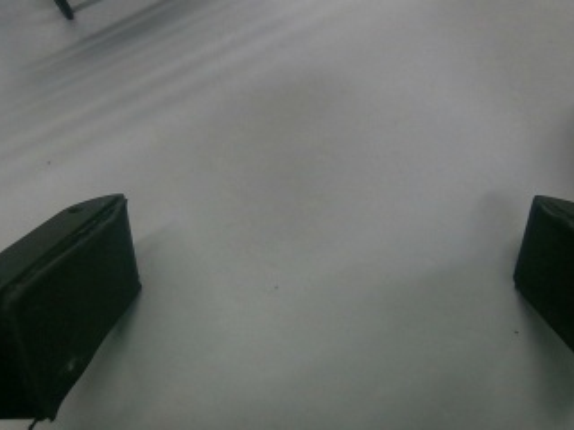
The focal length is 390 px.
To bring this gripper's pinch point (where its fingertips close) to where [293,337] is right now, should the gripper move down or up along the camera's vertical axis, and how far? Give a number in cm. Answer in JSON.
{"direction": "down", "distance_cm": 2.2}

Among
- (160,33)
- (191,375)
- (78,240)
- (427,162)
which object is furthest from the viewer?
(160,33)

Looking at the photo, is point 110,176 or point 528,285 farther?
point 110,176

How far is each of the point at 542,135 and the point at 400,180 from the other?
0.150 ft

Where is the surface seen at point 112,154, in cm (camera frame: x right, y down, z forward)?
(-4.9, -1.7, 11.0)

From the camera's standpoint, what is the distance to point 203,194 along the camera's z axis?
105 mm

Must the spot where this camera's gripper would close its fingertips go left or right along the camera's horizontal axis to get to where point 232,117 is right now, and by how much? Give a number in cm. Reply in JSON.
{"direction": "left", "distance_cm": 3.0}

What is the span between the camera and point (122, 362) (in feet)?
0.290

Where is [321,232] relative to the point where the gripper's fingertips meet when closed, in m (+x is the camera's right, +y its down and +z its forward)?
(-0.005, -0.002, -0.012)

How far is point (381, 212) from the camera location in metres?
0.102

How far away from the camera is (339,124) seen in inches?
4.43

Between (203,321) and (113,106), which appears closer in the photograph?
(203,321)

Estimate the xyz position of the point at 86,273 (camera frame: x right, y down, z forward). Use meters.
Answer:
(-0.034, 0.010, 0.067)

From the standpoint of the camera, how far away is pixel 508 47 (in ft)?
0.404

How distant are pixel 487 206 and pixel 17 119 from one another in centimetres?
13.5

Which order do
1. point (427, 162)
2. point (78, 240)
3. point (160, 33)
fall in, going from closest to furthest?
1. point (78, 240)
2. point (427, 162)
3. point (160, 33)

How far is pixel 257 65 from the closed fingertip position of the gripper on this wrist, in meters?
0.059

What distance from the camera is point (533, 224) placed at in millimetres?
78

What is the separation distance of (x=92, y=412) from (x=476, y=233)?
3.92 inches

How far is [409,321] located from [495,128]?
6.4 centimetres

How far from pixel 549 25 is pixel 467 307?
103 mm

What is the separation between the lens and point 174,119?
114 millimetres

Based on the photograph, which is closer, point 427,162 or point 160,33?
point 427,162

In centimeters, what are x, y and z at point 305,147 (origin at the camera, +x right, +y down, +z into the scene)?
(0.5, -1.9, 11.0)

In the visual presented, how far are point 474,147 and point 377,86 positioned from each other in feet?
0.111

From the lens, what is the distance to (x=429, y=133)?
0.111m

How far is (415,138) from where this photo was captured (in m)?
0.110
